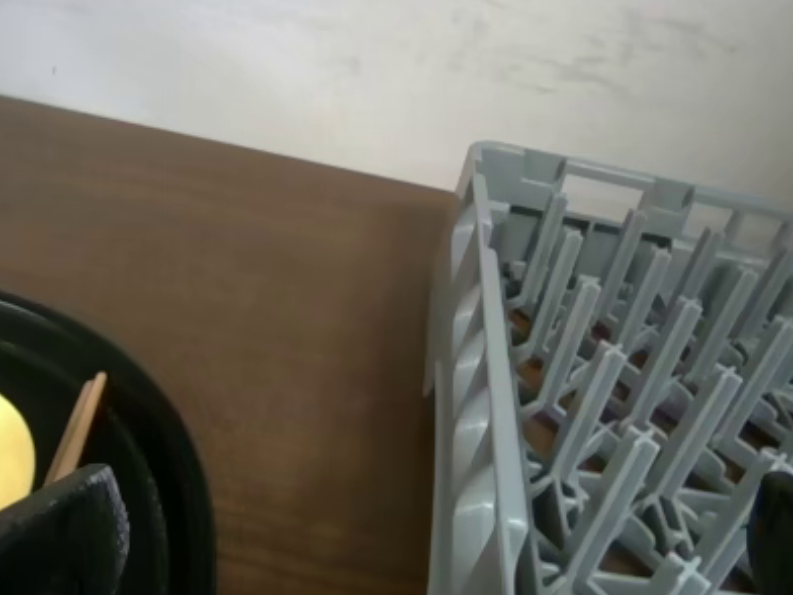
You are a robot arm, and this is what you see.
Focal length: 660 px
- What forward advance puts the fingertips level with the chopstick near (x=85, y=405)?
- 16.7 centimeters
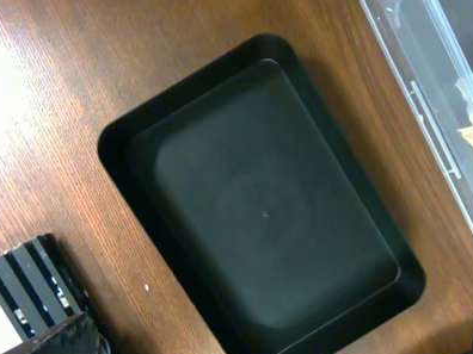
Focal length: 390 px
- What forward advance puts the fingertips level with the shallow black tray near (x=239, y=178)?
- 26.5 centimeters
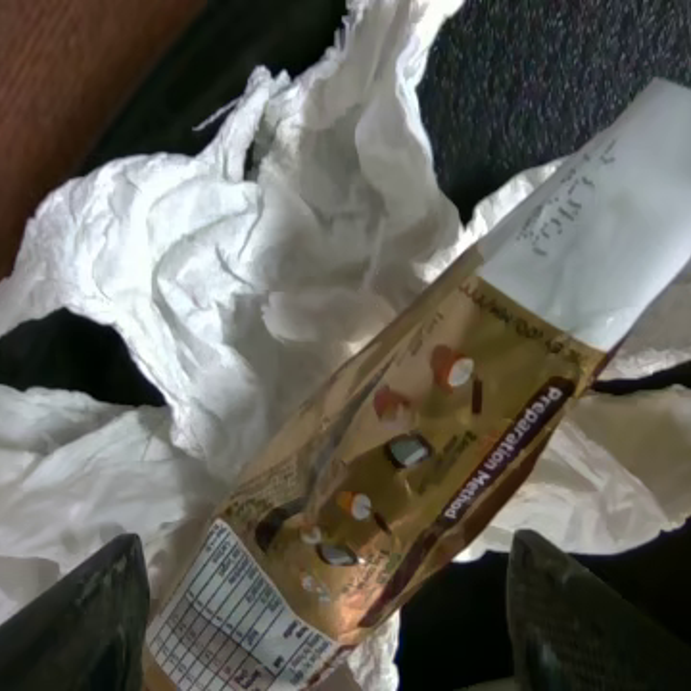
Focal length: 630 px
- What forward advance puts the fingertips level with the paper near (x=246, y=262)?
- 2.3 centimeters
